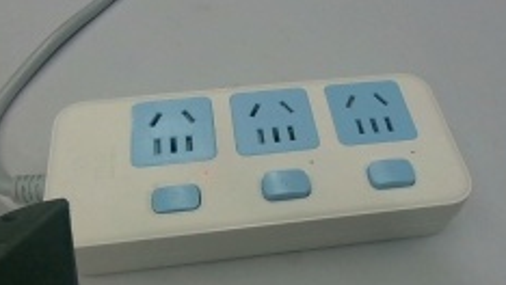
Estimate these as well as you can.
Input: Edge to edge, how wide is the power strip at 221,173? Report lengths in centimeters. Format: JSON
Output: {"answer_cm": 7.3}
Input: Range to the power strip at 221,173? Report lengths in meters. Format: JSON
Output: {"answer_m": 0.184}
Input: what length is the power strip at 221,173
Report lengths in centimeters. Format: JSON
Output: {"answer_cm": 16.3}
